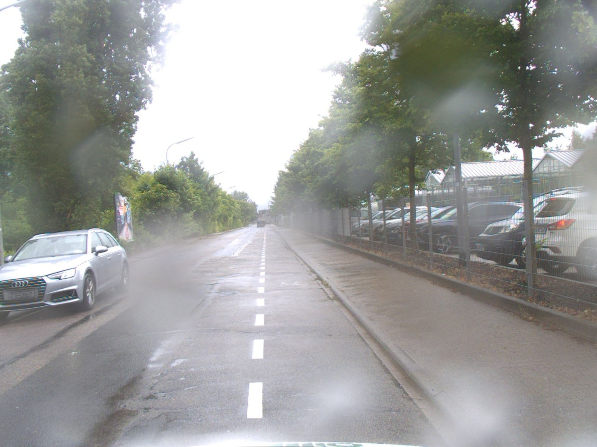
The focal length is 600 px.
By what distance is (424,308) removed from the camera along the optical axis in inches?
363

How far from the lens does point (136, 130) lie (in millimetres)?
36087

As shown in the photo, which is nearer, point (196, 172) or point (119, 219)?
point (119, 219)

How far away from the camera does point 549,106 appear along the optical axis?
9.04 meters

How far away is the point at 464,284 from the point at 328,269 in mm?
6260

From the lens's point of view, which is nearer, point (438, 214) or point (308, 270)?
point (438, 214)

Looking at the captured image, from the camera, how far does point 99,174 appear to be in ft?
112

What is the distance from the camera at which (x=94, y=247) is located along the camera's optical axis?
1301 cm

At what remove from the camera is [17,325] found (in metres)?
9.96

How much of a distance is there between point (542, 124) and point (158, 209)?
41.5 meters

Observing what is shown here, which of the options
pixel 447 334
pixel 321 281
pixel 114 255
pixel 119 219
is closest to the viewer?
pixel 447 334

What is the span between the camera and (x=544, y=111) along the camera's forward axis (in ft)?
30.0

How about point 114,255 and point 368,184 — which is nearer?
point 114,255

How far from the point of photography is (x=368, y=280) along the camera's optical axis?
1344 centimetres

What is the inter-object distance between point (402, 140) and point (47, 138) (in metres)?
23.5

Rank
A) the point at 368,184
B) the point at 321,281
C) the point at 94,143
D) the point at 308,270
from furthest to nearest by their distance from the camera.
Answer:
the point at 94,143 > the point at 368,184 > the point at 308,270 > the point at 321,281

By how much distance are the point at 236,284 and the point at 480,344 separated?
803cm

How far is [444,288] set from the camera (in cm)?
1107

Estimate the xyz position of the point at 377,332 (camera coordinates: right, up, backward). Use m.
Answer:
(1.01, -1.34, -7.78)

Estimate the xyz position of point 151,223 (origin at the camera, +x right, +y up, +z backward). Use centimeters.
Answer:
(-1256, 1, -5102)

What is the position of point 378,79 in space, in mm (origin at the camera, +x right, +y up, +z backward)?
(2049, 3505, -15452)

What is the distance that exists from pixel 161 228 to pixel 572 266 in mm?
44542

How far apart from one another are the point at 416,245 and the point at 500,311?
6456 millimetres
